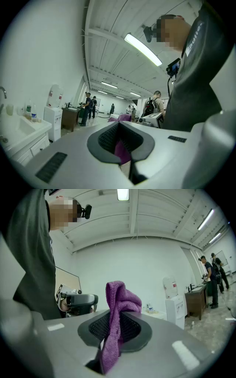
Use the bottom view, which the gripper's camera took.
the purple cloth at x=119, y=298 z-depth: 3.8 inches
depth at point x=82, y=269: 55.4 inches
measured distance point x=151, y=314 to the purple cloth at x=119, y=298: 37.3 inches
point x=88, y=291 vs point x=127, y=316 farther: Point x=88, y=291
point x=73, y=248 depth estimate: 56.4 inches
which farther point x=151, y=314 vs point x=151, y=292: Point x=151, y=292
